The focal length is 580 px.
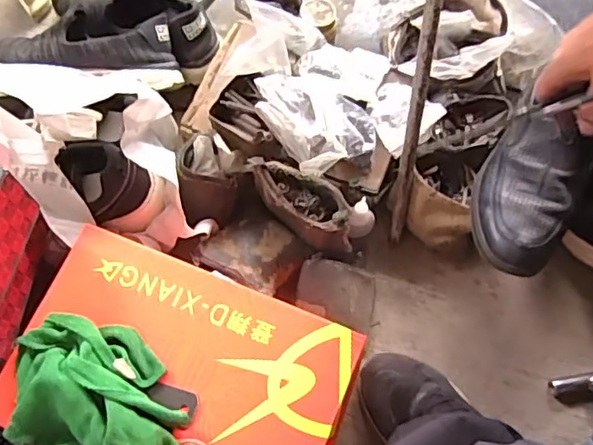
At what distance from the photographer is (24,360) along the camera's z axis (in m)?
0.530

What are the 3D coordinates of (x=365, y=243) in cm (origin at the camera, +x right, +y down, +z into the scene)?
(8.5, 2.8, 72.7)

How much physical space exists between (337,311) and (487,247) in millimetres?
182

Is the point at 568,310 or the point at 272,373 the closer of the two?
the point at 272,373

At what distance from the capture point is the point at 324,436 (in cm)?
52.6

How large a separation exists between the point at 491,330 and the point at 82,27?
0.643m

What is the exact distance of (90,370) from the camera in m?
0.499

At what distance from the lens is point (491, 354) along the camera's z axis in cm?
67.9

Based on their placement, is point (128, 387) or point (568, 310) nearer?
point (128, 387)

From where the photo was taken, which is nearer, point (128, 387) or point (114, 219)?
point (128, 387)

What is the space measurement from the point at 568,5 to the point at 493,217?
0.405 m

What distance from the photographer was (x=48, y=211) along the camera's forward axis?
0.645 m

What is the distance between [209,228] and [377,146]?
0.219 metres

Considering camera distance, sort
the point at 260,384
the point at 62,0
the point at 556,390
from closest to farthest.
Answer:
the point at 260,384 → the point at 556,390 → the point at 62,0

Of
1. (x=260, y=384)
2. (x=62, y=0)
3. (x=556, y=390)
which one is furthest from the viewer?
(x=62, y=0)

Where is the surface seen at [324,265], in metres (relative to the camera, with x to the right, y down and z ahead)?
(0.031, 0.052, 0.680)

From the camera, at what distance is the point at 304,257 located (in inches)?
26.68

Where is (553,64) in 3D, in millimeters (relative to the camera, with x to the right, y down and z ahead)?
(204, -124, 487)

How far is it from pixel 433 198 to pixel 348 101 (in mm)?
151

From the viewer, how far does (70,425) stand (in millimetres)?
493

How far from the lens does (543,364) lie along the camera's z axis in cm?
66.7

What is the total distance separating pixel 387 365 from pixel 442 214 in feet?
0.614

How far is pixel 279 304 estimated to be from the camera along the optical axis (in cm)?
58.4
